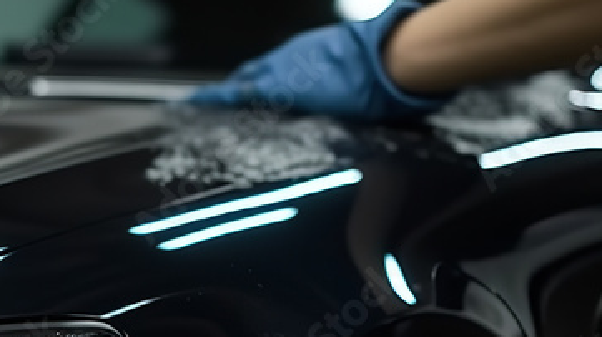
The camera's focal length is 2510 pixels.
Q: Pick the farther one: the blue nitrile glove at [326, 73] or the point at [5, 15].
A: the point at [5, 15]
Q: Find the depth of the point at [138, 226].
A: approximately 1.74 metres
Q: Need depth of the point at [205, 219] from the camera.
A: approximately 1.77 metres
